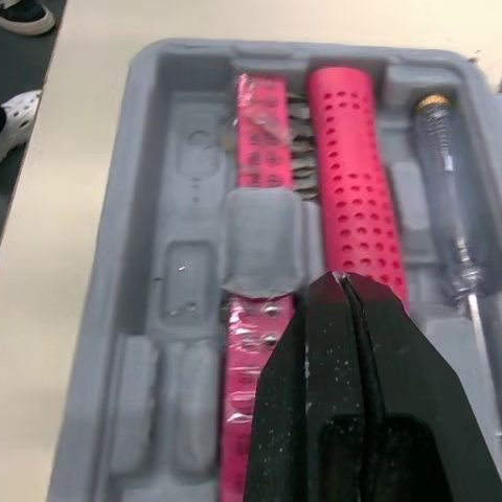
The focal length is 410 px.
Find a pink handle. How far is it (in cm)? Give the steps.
Position in the image: (354, 167)
Edges: (321, 196), (388, 185)
Size in pixels = √((388 - 321)² + (196 - 185)²) = 68 px
True size ≈ 2.1 cm
Distance = focal length × true size / size in pixels = 410 × 2.1 / 68 = 12.7 cm
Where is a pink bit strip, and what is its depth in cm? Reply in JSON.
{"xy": [257, 136], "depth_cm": 12.8}
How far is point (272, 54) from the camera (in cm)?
14.0
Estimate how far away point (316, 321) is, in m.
0.071
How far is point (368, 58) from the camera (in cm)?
14.2
